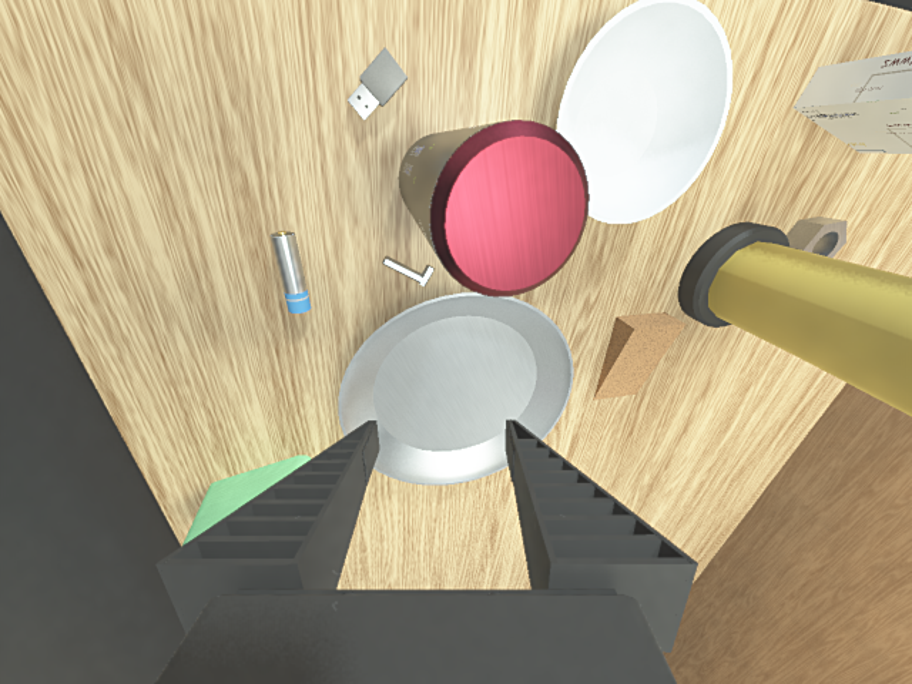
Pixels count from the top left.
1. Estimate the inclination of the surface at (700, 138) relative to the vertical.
~30°.
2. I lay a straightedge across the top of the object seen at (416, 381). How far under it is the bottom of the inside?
~1.7 centimetres.
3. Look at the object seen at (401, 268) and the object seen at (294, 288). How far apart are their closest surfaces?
~5.0 centimetres.
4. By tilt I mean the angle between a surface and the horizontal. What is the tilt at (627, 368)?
~15°.
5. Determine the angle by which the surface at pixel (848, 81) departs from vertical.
~0°.
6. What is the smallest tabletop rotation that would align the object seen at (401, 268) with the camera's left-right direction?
~32°.
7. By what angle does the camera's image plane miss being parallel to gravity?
~58°.
